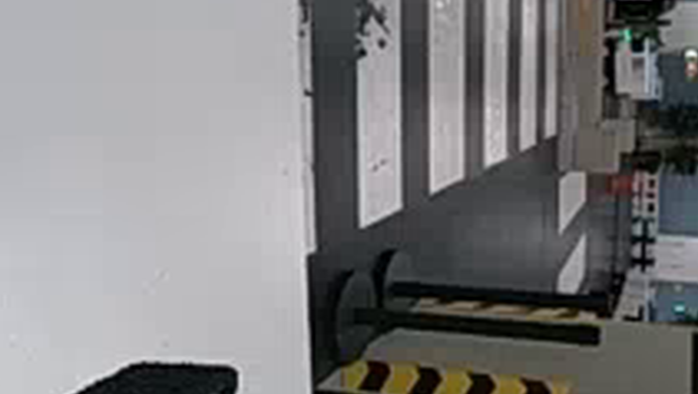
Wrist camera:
> What depth would a depth sensor at the camera report for point (683, 163)? Measure in cm. Tell me briefly.
1212 centimetres from the camera.
> What is the direct line distance between point (474, 183) and point (534, 246)? Measure in cm. Tell me briefly.
Close to 190 centimetres.
> Estimate how far point (567, 117) lies from point (683, 163) in the physical scene. Measure in cm. Tell me briefly.
Looks like 685 centimetres.
> ok so point (474, 183) and point (534, 246), which one is further away from the camera in this shot
Tell me briefly.
Point (534, 246).
> For this image, determine the depth of point (567, 117). Measure in cm. Answer in a sentence.
I'd say 653 centimetres.
> checking depth order, point (236, 349) or point (398, 147) nearer the camera? Tell me briefly.
Point (236, 349), it seems.
> Point (464, 322) is how far from the camera? Measure in cm. Tell me briefly.
242 centimetres.
